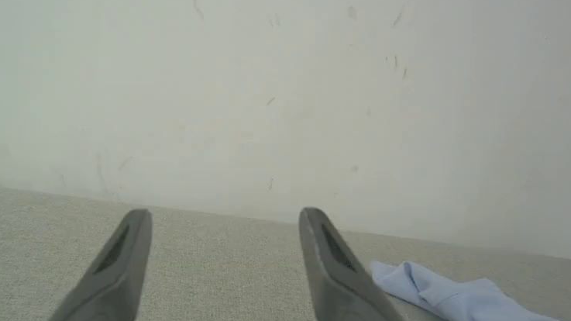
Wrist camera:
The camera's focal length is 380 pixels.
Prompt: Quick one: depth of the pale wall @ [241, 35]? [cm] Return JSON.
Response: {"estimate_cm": 50.5}

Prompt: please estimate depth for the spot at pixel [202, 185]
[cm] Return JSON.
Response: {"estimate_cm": 58.5}

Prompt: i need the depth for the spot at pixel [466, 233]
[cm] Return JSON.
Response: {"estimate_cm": 70.4}

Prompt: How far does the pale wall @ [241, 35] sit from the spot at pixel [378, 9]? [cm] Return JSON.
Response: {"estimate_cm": 18.3}

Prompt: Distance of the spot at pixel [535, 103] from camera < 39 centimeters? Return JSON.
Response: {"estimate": false}

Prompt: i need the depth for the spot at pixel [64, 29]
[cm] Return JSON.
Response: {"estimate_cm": 46.3}

